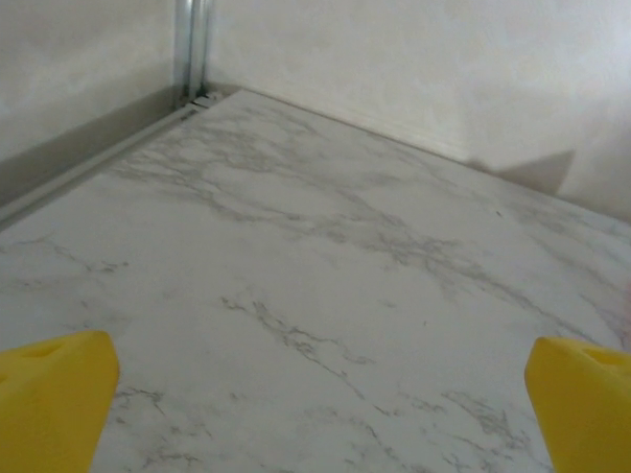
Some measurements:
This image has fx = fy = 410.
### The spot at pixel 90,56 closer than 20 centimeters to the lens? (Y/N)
N

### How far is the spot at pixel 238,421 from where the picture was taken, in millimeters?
The camera is 194 millimeters from the spot at pixel 238,421.

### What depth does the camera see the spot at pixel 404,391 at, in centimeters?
Close to 22.8 centimeters.

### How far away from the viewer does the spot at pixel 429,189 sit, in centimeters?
Close to 42.2 centimeters.

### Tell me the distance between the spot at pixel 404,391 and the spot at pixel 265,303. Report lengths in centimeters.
Straight line: 9.6 centimeters.

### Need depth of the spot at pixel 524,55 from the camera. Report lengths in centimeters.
41.5 centimeters from the camera.

